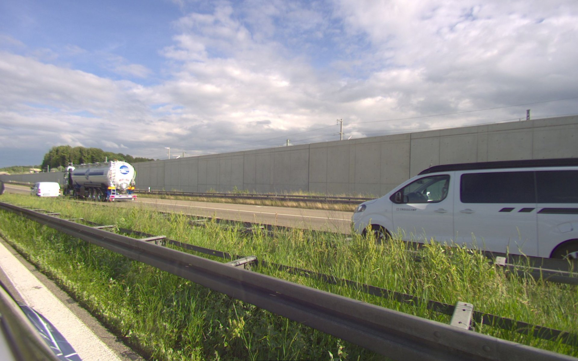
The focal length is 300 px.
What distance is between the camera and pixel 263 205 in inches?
1010

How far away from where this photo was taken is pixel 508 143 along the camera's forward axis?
19766 mm

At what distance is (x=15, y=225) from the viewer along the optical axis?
28.4ft

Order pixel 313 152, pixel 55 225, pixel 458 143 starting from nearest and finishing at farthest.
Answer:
pixel 55 225, pixel 458 143, pixel 313 152

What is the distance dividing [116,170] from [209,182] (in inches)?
623

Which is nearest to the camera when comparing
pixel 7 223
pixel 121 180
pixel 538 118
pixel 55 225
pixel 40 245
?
pixel 40 245

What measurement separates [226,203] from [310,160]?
9.27m

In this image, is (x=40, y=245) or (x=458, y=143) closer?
(x=40, y=245)

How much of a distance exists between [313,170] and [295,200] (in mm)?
6968

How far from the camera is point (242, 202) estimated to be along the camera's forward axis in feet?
90.8

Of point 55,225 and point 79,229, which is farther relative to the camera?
point 55,225

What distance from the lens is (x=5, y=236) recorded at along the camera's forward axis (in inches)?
328

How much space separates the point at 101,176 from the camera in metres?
28.6

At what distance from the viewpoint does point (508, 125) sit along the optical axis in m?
19.8

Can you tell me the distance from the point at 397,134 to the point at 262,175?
1597cm

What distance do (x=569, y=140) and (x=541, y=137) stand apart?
126cm

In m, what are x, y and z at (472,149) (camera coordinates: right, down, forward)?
(13.21, -2.01, 21.06)

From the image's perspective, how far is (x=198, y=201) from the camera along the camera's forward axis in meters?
32.1

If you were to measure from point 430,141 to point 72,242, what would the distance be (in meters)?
23.1

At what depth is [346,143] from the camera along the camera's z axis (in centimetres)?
2760

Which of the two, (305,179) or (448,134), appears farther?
(305,179)

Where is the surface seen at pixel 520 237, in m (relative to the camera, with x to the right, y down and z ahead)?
(3.87, 0.93, 4.93)

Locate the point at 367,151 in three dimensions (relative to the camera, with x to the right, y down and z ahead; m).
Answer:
(7.26, -2.38, 26.23)
